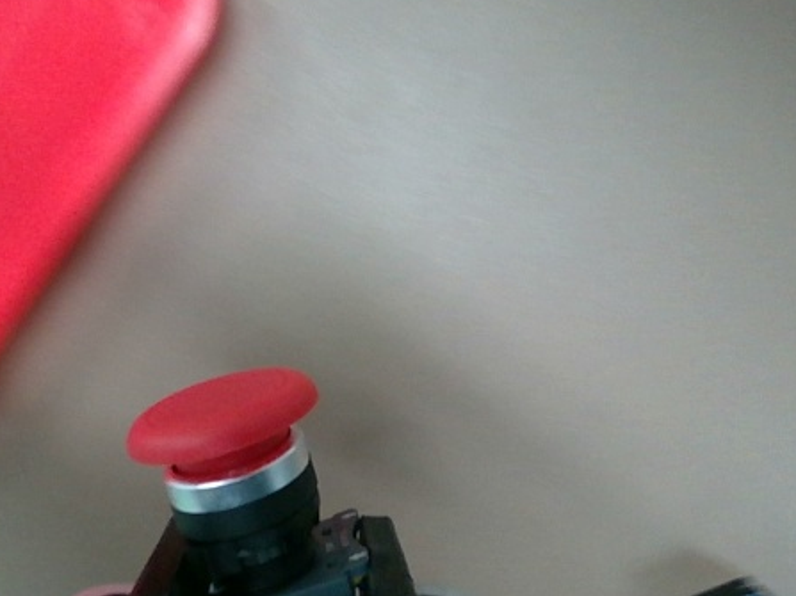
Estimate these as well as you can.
Input: what length is the red button at column 221, row 427
I need it in meters.
Output: 0.040 m
